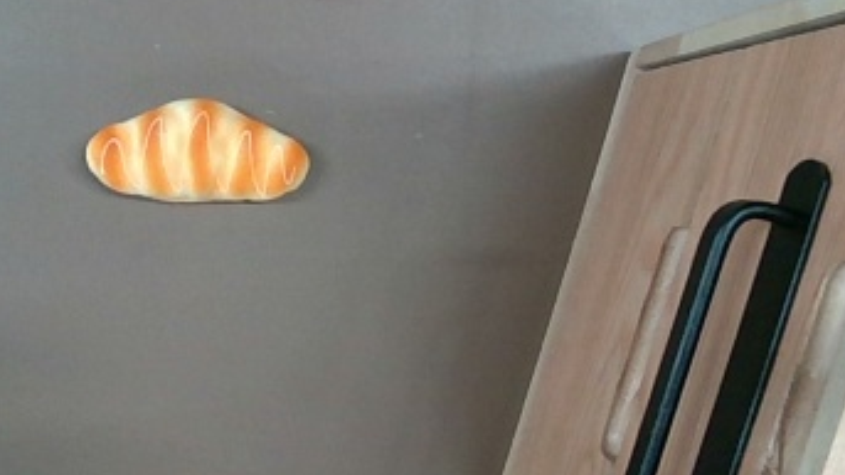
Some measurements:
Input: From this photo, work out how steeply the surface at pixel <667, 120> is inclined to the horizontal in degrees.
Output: 90
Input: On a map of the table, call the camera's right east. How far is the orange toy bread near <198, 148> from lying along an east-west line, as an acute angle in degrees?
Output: 1
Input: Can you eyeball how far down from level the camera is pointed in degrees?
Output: 81
